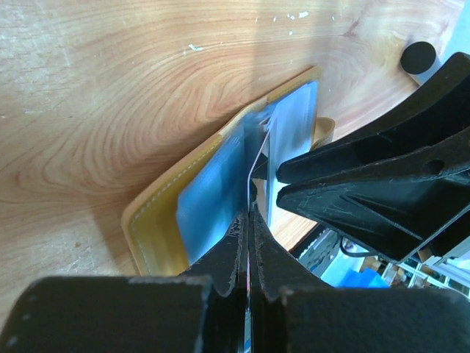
- The card holder @ column 149, row 223: left or right of the hand?
- Left.
